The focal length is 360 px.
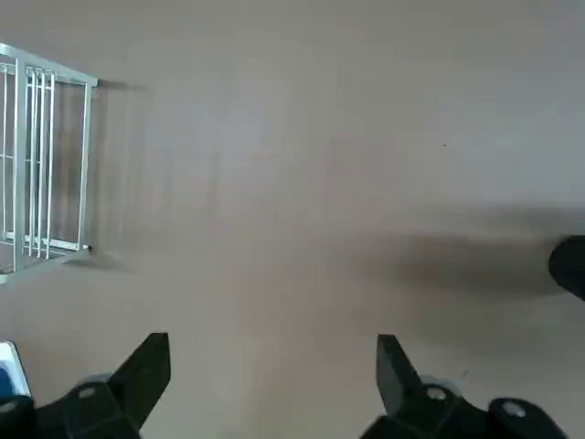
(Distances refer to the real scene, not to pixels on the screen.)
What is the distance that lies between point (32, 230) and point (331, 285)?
1.737 ft

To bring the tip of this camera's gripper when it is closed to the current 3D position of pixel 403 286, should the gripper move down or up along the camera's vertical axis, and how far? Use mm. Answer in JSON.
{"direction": "down", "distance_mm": 56}

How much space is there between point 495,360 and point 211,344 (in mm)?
507

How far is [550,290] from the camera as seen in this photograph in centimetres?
58.2

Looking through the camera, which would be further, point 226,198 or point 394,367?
point 226,198

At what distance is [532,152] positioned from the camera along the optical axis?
55.3cm

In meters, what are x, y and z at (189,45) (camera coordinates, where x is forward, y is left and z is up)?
(0.583, 0.173, 0.296)

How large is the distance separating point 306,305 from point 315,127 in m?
0.308

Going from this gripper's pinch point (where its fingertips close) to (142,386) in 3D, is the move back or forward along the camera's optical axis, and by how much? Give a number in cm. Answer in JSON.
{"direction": "back", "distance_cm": 4.0}

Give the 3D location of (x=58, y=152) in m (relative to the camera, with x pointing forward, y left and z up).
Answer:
(0.633, 0.425, 0.130)

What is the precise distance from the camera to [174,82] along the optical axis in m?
0.595

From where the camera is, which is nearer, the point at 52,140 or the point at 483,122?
the point at 483,122

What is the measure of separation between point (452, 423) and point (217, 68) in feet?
1.995

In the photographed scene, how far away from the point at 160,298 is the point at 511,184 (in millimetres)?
637

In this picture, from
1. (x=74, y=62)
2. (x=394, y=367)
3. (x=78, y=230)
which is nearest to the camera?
(x=394, y=367)

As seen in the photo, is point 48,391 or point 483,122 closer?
point 483,122

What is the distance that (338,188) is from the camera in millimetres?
594

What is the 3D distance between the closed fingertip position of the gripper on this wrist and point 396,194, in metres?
0.475

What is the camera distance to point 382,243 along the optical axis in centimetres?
60.0

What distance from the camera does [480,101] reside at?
550mm

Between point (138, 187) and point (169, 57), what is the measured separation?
0.228 metres

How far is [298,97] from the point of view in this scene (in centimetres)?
57.7

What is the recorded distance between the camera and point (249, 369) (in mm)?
662

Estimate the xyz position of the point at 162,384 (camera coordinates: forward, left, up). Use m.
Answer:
(0.133, 0.050, -0.060)

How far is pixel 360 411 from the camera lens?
0.652m

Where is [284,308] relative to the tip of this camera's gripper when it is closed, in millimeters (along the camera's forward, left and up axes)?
(480, 8, -100)

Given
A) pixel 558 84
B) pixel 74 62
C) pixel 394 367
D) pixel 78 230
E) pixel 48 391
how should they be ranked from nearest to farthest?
pixel 394 367
pixel 558 84
pixel 74 62
pixel 78 230
pixel 48 391
